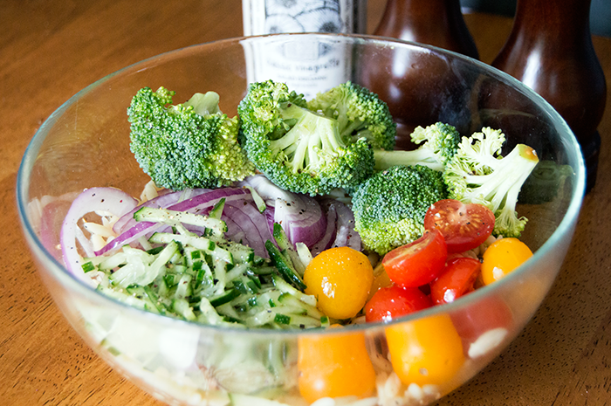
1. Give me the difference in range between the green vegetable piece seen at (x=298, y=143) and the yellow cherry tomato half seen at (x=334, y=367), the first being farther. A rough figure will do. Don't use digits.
eleven centimetres
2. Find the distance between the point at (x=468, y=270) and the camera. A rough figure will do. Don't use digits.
thirty-five centimetres
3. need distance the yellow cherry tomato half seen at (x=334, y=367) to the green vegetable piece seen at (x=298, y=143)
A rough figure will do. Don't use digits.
fourteen centimetres
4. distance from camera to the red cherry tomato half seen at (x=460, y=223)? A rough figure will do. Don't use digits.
thirty-seven centimetres
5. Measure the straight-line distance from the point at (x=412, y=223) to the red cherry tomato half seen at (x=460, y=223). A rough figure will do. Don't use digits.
three centimetres
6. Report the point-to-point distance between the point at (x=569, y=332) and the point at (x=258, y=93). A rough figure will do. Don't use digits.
eighteen centimetres
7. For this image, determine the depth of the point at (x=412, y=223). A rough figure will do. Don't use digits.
forty centimetres
